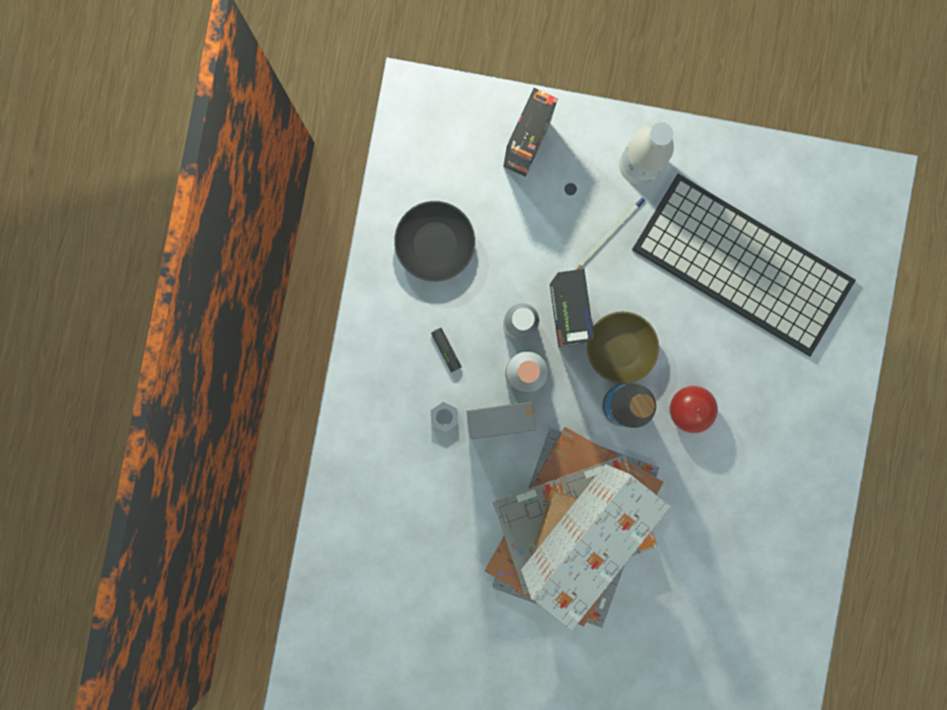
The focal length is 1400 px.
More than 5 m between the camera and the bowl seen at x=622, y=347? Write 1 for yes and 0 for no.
0
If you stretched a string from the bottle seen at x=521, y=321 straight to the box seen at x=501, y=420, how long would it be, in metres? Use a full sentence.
From the bottle seen at x=521, y=321 to the box seen at x=501, y=420 it is 0.15 m.
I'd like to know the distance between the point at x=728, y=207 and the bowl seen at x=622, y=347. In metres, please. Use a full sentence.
The actual distance between the point at x=728, y=207 and the bowl seen at x=622, y=347 is close to 0.25 m.
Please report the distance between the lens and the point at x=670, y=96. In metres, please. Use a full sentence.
The distance between the lens and the point at x=670, y=96 is 2.99 m.
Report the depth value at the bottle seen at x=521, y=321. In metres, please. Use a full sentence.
The distance from the camera to the bottle seen at x=521, y=321 is 1.91 m.
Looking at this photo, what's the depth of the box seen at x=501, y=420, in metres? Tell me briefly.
The depth of the box seen at x=501, y=420 is 1.85 m.
